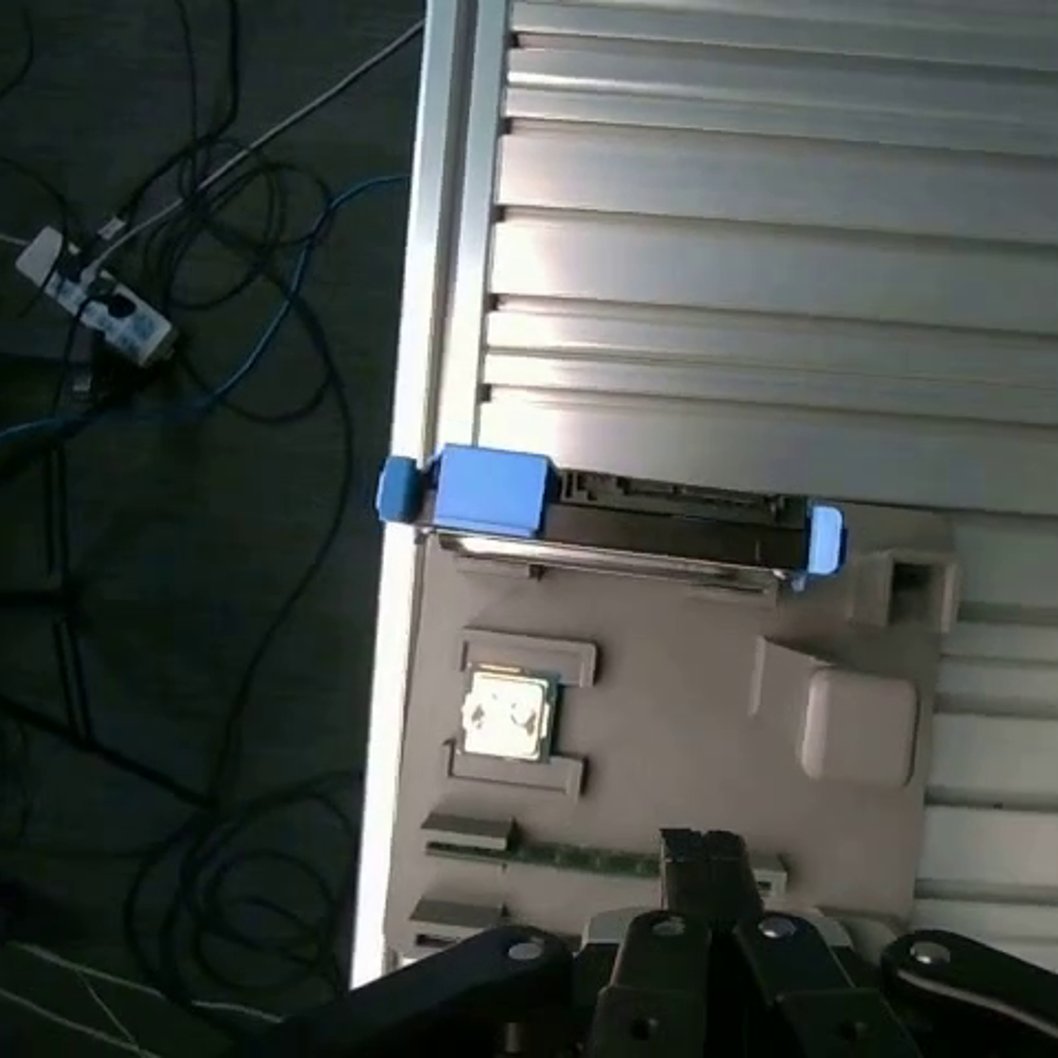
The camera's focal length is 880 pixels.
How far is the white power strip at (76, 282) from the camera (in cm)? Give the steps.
Actual span ≈ 23.9 cm
Opposite edges: (30, 245), (162, 351)
Span in pixels = √((162 − 30)² + (351 − 245)²) = 169 px
Depth = focal length × actual span ÷ span in pixels = 880 × 23.9 ÷ 169 = 124.4 cm
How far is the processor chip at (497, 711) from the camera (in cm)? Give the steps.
Actual span ≈ 3.6 cm
Opposite edges: (461, 707), (551, 719)
Span in pixels = √((551 − 461)² + (719 − 707)²) = 91 px
Depth = focal length × actual span ÷ span in pixels = 880 × 3.6 ÷ 91 = 34.8 cm
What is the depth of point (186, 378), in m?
1.206
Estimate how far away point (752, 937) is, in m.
0.110
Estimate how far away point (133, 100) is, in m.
1.218
